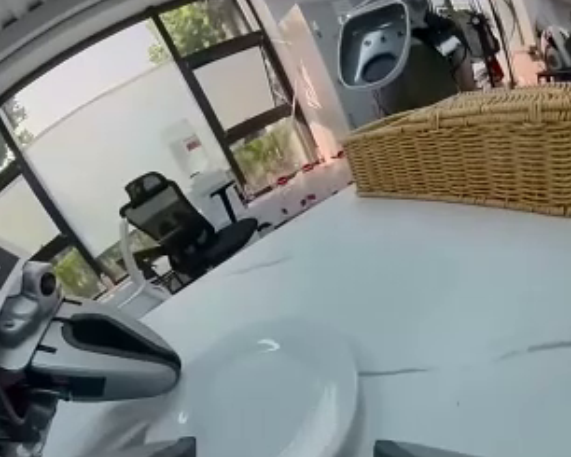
1. Measure the straight-line distance from point [206, 140] to point [439, 429]. Give it in inches. Just the number.
120.6
2. What is the depth value of point [193, 267] in inches? Just the number.
77.6
3. What's the depth of point [28, 355] in this frame in inches? Just the number.
5.1
